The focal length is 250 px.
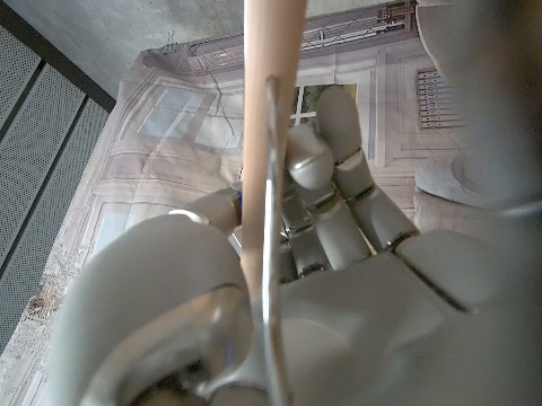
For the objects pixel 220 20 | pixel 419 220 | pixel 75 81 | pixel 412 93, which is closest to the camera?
pixel 419 220

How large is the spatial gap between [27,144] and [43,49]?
0.380 metres

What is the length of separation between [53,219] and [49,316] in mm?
912

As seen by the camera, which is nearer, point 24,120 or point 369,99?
point 369,99

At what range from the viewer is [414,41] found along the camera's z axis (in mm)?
533

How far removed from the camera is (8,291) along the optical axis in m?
1.100

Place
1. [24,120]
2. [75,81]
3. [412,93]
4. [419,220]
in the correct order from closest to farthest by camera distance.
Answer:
[419,220] < [412,93] < [24,120] < [75,81]

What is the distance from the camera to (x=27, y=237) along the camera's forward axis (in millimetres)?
1146

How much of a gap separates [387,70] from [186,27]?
0.725m

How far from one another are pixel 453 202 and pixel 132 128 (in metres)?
0.688

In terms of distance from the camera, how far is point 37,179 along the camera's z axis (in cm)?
116.1

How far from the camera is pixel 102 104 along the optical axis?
138.0 centimetres

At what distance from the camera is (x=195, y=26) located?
89.7 centimetres

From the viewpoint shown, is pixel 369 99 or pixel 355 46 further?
pixel 355 46

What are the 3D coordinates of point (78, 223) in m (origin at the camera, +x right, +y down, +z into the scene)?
(-0.417, 0.043, 0.570)

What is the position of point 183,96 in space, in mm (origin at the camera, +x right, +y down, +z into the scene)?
(-228, -258, 683)

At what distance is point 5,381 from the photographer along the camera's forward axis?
1.601ft

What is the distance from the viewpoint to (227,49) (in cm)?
73.0

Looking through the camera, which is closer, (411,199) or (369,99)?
(411,199)

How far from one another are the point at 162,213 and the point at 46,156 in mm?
1078

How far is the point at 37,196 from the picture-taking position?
116.4 centimetres

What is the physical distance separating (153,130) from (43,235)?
996 mm

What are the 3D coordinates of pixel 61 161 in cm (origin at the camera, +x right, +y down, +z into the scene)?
(-97.8, -17.6, 123.8)
